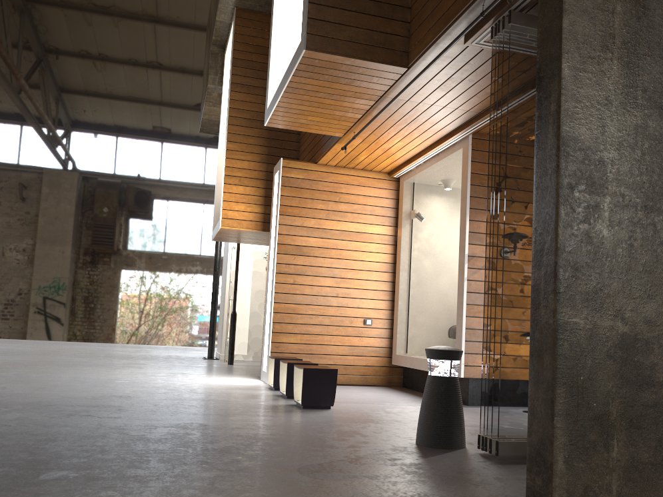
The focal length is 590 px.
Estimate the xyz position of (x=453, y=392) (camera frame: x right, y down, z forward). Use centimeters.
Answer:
(85, 100, 406)

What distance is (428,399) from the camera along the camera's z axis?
4084mm

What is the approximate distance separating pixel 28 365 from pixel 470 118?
7.08 metres

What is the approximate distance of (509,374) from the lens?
379cm

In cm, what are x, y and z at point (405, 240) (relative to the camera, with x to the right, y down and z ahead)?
(105, -12, 837)

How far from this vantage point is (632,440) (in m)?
2.04

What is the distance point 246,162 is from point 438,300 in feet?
11.9

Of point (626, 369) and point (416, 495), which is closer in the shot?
point (626, 369)

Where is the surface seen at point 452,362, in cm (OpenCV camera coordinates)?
(84, 80, 410)

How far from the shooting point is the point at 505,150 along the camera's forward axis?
4053mm

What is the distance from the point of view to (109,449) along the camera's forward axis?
11.2 ft

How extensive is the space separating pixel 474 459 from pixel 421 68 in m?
3.28

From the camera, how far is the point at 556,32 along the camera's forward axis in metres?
2.18

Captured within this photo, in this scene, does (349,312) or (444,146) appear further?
(349,312)

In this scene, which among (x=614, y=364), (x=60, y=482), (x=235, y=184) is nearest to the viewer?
(x=614, y=364)

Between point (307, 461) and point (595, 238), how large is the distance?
2.11m

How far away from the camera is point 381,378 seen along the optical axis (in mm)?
8230

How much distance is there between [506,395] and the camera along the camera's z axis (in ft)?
12.4

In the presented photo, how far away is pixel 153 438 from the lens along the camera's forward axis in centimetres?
381

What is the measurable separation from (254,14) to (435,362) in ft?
24.1

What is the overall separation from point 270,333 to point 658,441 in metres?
6.17

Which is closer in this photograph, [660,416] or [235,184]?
[660,416]

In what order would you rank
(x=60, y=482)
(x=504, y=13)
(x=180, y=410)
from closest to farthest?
1. (x=60, y=482)
2. (x=504, y=13)
3. (x=180, y=410)
